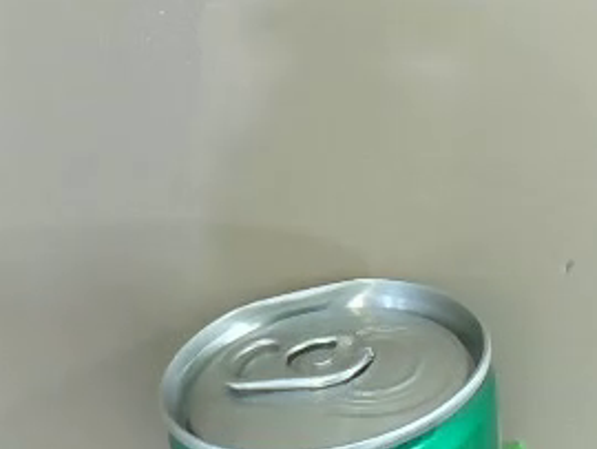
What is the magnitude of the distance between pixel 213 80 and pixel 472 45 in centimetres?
4.3

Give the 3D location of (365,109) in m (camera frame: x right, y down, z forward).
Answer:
(0.011, -0.019, 0.134)

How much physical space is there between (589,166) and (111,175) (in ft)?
0.28

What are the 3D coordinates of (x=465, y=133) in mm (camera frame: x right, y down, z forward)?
(29, -16, 136)

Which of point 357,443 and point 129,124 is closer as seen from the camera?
point 357,443

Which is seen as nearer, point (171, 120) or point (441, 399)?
point (441, 399)

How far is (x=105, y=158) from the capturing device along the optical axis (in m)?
0.14

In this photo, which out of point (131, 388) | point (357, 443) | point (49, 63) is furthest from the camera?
point (131, 388)

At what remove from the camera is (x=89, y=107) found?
0.13 meters

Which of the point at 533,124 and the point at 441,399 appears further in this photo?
the point at 533,124

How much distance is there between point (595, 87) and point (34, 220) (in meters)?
0.10

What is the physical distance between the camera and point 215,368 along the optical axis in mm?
124

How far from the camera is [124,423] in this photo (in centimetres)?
15.4

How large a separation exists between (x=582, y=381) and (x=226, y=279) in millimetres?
74

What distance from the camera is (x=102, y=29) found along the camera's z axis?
12.8cm

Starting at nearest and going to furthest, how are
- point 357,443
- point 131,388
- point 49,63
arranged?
1. point 357,443
2. point 49,63
3. point 131,388

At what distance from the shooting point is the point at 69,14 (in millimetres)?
127

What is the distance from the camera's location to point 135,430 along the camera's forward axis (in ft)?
0.51

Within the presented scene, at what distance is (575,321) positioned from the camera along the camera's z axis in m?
0.15

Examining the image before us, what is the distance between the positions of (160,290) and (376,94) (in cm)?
5.2

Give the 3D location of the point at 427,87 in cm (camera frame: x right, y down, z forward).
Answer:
(2.2, -2.3, 13.3)

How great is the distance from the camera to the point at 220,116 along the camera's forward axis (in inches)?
5.27

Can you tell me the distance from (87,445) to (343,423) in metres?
0.07
